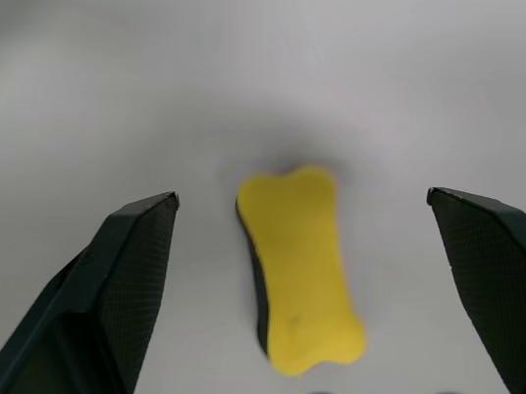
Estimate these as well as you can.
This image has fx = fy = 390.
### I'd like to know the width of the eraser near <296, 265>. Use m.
0.034 m

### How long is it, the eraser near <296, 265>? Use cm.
7.1 cm

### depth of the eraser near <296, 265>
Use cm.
14.3 cm

